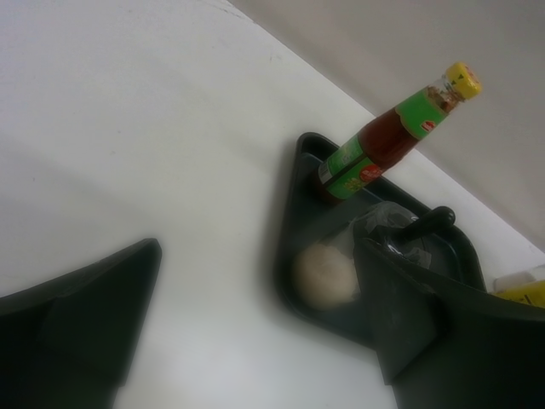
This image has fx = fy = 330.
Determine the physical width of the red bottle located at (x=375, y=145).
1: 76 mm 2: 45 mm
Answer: 2
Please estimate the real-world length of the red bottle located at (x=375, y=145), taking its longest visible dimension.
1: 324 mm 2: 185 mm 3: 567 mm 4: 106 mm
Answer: 2
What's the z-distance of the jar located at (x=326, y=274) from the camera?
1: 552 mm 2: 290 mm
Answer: 2
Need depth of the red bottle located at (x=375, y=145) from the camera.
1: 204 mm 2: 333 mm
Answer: 2
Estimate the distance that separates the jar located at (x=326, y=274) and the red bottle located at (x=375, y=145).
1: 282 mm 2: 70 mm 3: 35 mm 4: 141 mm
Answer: 4
